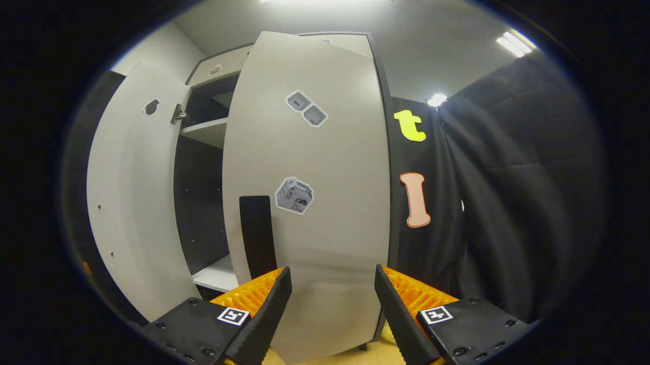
viewer distance to the spot at <416, 78> - 114.0 cm
viewer distance to the spot at <433, 115> - 104.6 cm
viewer distance to the cabinet near <207, 132> - 36.6 cm
viewer distance to the spot at <470, 242> - 71.1 cm
viewer distance to the spot at <354, 302> - 27.0 cm
